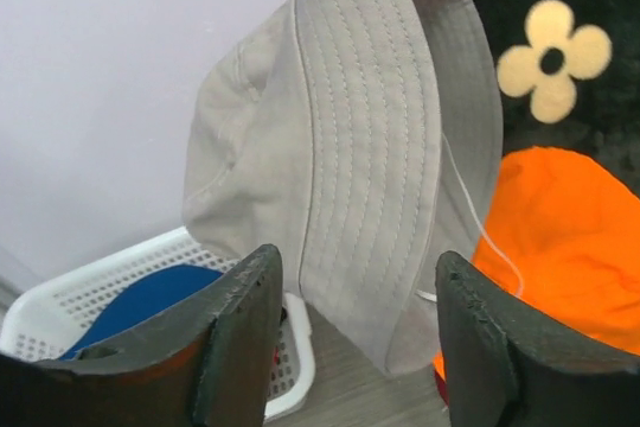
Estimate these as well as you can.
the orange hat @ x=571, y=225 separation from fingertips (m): 0.246
